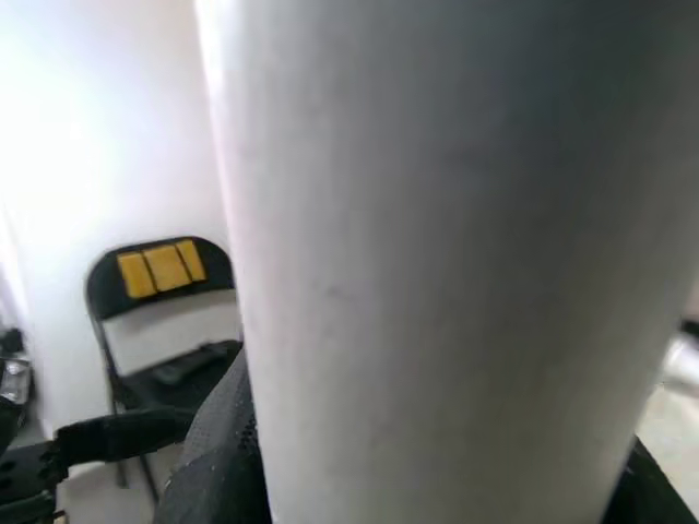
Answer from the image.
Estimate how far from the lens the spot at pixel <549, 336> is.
Around 4.8 centimeters
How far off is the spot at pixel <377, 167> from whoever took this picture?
Around 4.3 centimeters
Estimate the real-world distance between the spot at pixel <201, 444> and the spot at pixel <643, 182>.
Around 6.5 centimeters
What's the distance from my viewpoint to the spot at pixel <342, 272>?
Around 4.8 centimeters
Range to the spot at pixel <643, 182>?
Around 4.3 centimeters
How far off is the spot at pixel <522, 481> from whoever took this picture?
Around 5.7 centimeters
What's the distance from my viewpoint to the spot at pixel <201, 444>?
Around 6.4 centimeters
